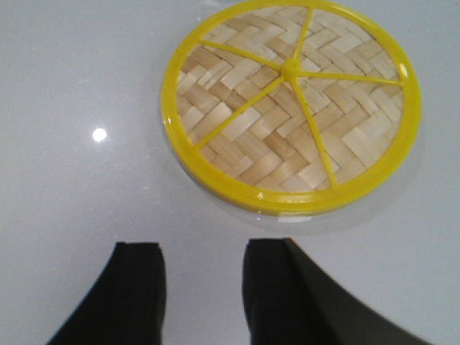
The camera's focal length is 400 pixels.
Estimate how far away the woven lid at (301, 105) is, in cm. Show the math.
Physical size ≈ 21.7 cm
Endpoints: (162, 105), (419, 105)
Apparent size = 419 - 162 = 257 px
Distance from the camera = focal length * physical size / apparent size = 400 * 21.7 / 257 = 33.8 cm
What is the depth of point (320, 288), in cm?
8.7
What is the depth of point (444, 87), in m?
0.365
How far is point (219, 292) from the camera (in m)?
0.305
